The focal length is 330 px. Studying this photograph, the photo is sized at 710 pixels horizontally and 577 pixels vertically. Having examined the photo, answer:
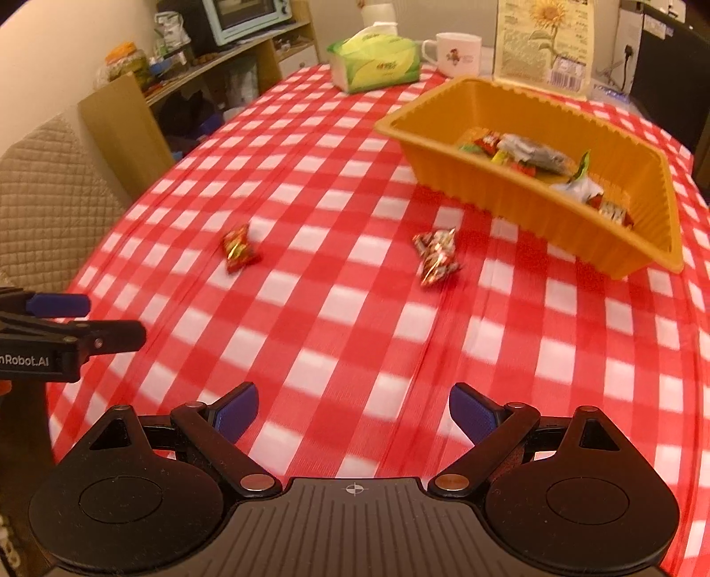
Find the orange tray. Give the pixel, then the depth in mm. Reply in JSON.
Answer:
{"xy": [510, 195], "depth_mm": 231}

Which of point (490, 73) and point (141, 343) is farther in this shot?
point (490, 73)

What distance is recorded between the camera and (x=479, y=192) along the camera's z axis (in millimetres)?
256

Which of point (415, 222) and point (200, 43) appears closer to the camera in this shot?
point (415, 222)

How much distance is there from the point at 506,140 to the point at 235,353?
1.057ft

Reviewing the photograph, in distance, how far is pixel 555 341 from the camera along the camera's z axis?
0.20 metres

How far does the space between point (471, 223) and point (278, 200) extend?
7.44 inches

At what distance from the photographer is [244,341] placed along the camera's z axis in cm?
23.4

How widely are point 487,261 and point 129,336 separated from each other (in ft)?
0.82

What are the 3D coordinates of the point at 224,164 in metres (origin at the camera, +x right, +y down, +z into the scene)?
(-0.174, -0.190, 0.391)

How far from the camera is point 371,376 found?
207 mm

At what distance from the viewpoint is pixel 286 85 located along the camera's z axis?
549 mm

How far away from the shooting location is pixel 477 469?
61 millimetres

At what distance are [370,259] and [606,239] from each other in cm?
18.8

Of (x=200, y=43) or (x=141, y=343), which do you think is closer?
(x=141, y=343)

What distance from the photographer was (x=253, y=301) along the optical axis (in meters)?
0.25

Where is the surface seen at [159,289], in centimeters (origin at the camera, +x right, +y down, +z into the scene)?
(-18.7, -1.7, 27.8)

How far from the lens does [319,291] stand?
0.817 ft
